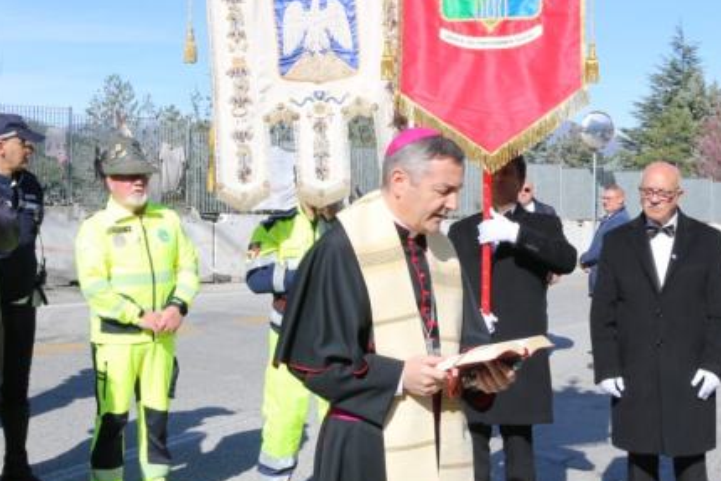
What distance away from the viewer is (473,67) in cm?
610

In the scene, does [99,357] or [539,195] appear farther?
[539,195]

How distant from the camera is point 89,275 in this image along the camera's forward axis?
6.37 m

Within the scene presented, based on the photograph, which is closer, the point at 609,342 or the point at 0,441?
the point at 609,342

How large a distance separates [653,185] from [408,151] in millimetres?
2505

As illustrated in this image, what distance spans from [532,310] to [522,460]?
30.1 inches

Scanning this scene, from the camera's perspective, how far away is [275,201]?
6.97 metres

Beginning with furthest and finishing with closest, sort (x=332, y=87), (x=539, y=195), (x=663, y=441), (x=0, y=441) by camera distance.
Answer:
(x=539, y=195)
(x=0, y=441)
(x=332, y=87)
(x=663, y=441)

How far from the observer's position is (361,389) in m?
3.56

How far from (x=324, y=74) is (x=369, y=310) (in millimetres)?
3377

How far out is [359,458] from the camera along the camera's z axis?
3598mm

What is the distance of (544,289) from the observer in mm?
6201

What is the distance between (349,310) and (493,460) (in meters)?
4.48

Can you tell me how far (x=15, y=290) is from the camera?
24.0ft

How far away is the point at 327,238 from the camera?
3.67 metres

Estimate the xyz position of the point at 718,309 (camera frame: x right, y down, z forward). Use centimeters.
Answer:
(175, 34, 585)

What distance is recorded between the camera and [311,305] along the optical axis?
364cm

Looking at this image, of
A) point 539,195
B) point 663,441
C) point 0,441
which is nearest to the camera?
point 663,441

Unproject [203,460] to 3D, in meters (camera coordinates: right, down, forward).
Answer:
(-1.04, 1.45, 7.88)

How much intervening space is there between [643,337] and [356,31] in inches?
91.9

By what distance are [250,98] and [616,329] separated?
99.1 inches

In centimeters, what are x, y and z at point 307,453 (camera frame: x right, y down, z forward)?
(-36, 147, 820)
